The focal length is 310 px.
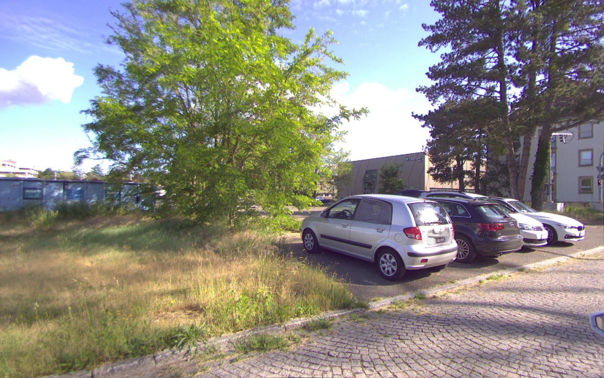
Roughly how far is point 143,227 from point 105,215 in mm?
3531

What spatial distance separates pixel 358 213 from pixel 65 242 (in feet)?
22.0

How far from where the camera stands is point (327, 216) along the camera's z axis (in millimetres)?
7182

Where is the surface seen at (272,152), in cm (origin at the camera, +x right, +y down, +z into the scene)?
(-83, -95, 802)

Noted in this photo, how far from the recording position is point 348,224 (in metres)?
6.40

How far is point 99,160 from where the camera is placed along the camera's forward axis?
11301 millimetres

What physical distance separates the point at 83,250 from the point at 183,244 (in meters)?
2.17

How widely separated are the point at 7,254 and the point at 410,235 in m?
8.43

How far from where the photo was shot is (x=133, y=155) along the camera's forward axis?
12.5 metres

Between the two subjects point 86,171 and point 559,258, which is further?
point 86,171

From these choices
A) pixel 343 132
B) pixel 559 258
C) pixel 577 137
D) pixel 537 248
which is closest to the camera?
pixel 559 258

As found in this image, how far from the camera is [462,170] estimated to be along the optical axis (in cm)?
4433

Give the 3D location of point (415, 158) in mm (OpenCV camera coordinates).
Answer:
(22628, -6319, 63133)

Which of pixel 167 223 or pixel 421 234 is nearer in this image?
pixel 421 234

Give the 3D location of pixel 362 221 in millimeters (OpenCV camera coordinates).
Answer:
(1159, 585, 6184)

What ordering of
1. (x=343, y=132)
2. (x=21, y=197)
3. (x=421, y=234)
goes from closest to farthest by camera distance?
1. (x=421, y=234)
2. (x=343, y=132)
3. (x=21, y=197)

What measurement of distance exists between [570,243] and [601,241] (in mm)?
1859

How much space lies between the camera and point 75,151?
36.4 ft

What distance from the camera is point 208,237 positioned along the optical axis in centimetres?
840

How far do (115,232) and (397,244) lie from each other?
783cm

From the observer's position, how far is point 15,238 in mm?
8457

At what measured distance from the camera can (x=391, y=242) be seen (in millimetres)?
5532

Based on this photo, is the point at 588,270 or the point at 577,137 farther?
the point at 577,137
